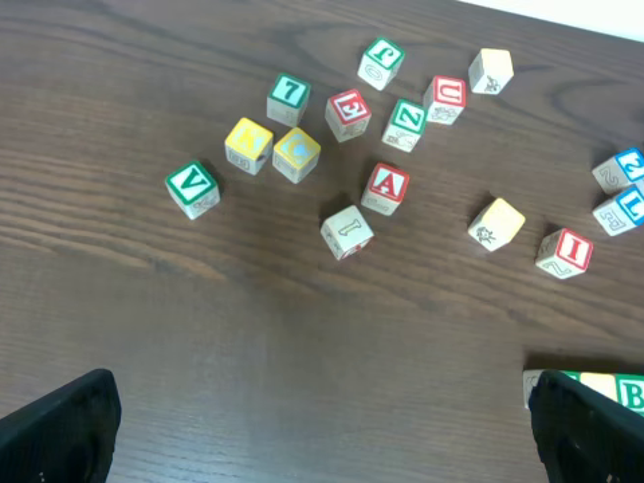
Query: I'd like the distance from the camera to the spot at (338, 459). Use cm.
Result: 32.3 cm
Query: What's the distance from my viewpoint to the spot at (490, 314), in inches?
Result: 14.7 in
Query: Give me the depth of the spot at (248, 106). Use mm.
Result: 402 mm
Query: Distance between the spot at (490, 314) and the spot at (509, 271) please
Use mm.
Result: 45 mm
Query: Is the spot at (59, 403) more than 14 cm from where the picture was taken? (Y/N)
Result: N
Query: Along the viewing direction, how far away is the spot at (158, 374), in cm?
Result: 32.3 cm
